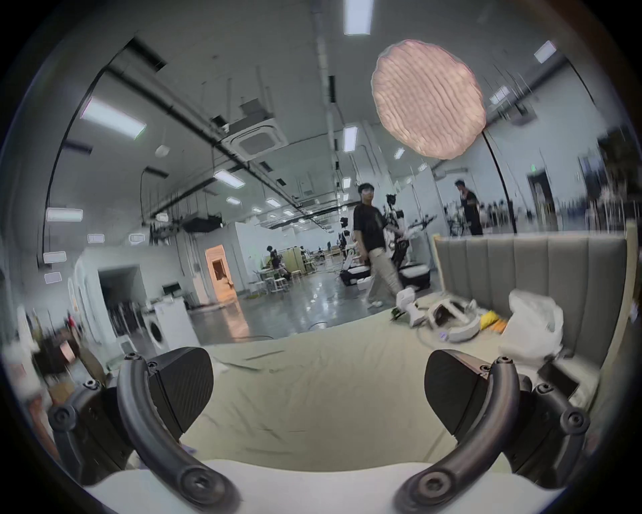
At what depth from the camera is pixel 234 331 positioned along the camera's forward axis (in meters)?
3.044

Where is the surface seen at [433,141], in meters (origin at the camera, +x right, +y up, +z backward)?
(0.773, 0.796, -0.997)

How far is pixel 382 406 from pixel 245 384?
605mm

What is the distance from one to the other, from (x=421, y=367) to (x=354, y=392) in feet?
0.826

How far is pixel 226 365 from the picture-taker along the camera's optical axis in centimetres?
90.1

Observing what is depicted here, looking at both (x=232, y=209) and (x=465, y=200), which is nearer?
(x=465, y=200)

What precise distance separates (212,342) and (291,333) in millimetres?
1468

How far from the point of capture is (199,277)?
7107mm

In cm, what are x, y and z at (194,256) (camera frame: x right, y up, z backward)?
(-547.0, 3.4, -706.5)

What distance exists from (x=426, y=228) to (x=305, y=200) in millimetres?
6242

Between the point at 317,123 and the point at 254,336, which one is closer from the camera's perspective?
the point at 254,336

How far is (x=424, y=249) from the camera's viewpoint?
3570 millimetres

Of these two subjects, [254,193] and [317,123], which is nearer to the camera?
[317,123]

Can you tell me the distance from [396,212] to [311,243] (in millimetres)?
5749

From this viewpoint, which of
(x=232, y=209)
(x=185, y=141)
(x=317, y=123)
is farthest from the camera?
(x=232, y=209)

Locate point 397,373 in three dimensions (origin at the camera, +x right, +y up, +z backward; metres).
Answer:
(0.272, -0.413, -0.557)

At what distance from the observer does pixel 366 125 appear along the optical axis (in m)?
5.857

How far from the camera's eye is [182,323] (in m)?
2.282

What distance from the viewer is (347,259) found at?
4.338 metres

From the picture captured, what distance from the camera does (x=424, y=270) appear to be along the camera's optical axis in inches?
100.38

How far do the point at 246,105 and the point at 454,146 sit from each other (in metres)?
5.245

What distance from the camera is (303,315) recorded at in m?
3.090

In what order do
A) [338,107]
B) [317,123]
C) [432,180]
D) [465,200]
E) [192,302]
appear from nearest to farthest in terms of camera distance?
1. [432,180]
2. [465,200]
3. [338,107]
4. [317,123]
5. [192,302]
